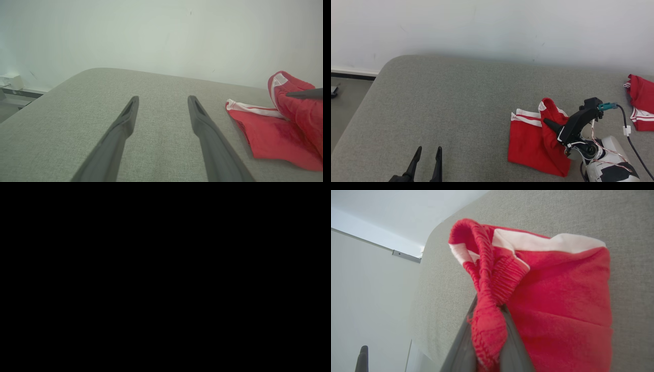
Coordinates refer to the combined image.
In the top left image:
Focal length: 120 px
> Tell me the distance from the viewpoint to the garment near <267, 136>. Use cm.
About 23.7 centimetres.
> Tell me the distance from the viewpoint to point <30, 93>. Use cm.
About 75.2 centimetres.
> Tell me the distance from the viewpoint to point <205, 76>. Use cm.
About 69.4 centimetres.
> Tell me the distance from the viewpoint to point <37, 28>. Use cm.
About 59.9 centimetres.
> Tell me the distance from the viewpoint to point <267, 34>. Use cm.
About 57.9 centimetres.
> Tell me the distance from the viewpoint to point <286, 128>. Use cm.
About 25.6 centimetres.
